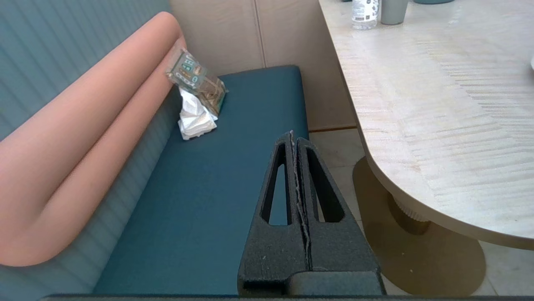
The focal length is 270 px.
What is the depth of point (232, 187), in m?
0.816
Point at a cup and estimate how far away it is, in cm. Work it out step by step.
Pixel: (395, 18)
Edge pixels: (381, 12), (405, 12)
Apparent size = 405 - 381 = 24 px
Physical size ≈ 6.3 cm
Distance = focal length * physical size / apparent size = 270 * 6.3 / 24 = 70.9 cm
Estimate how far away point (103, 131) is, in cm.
68.9
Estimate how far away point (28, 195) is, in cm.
49.3
